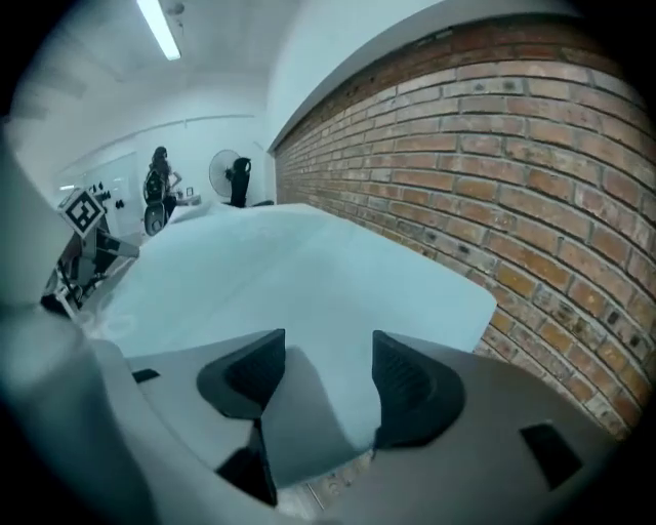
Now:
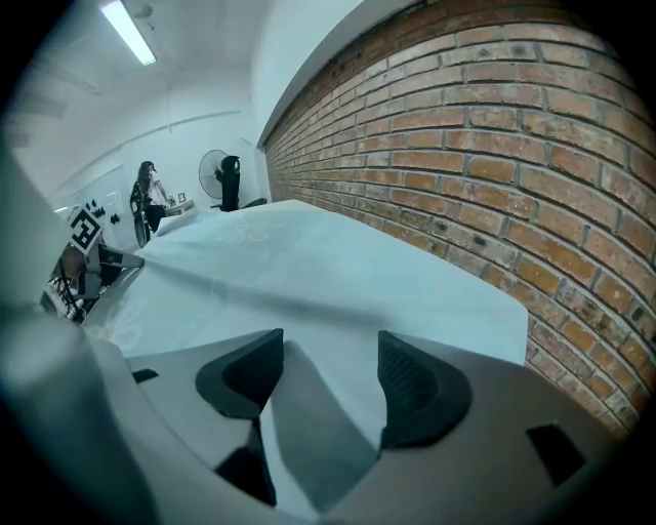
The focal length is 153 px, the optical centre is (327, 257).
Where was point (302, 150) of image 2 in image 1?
[312, 159]
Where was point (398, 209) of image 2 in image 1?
[395, 219]
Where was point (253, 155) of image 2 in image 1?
[263, 159]
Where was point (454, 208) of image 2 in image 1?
[443, 221]
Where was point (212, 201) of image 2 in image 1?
[220, 198]
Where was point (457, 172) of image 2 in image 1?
[447, 190]
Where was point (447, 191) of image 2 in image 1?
[438, 206]
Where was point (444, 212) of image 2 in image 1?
[434, 224]
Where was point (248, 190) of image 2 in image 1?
[256, 191]
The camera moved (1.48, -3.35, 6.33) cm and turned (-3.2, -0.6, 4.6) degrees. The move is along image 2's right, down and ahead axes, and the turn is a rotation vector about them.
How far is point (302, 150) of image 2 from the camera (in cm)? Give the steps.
In image 1: (312, 159)
Lens distortion: too large to triangulate
Estimated depth ≈ 100.8 cm
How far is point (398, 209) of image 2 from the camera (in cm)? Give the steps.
In image 1: (395, 219)
Lens distortion: small
Without the rotation = (395, 219) rotated by (3.2, 0.6, -4.6) degrees = (394, 204)
Parallax in y = 204 − 209 = -5 px, too small to triangulate
Estimated depth ≈ 49.4 cm
